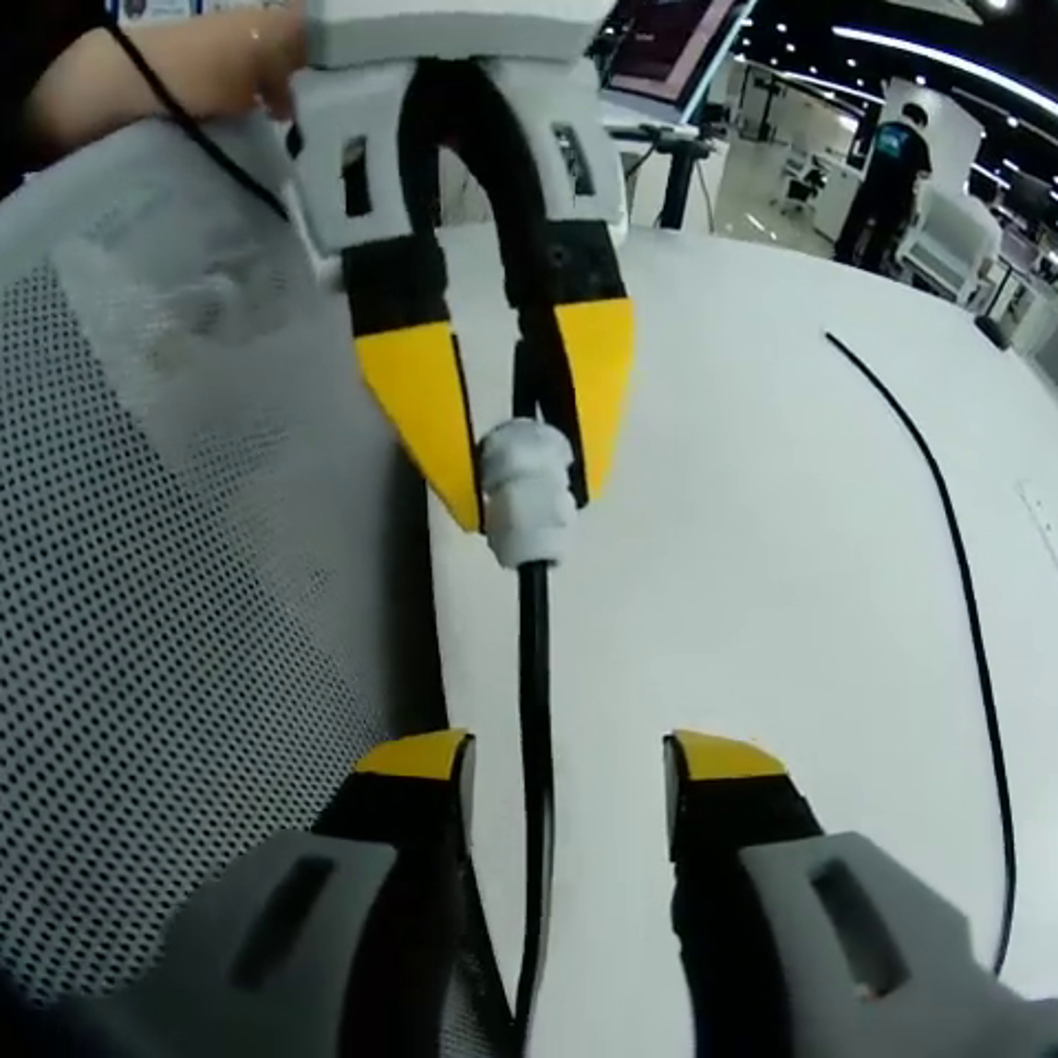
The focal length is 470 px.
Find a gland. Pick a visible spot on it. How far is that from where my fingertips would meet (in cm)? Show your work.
Where the fingertips would meet: at (590, 745), depth ≈ 12.5 cm
Gland: at (527, 497), depth ≈ 10.5 cm
Forward = object depth - fingertip depth = 10.5 - 12.5 = -2.0 cm
Right of the fingertips ≈ -1.5 cm
Down from the fingertips ≈ -7.0 cm
Straight-line distance = sqrt(forward^2 + right^2 + down^2) = sqrt((-2.0)^2 + (-1.5)^2 + (-7.0)^2) = 7.4 cm
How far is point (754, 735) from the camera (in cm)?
18.7
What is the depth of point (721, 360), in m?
0.339
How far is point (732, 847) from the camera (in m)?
0.064
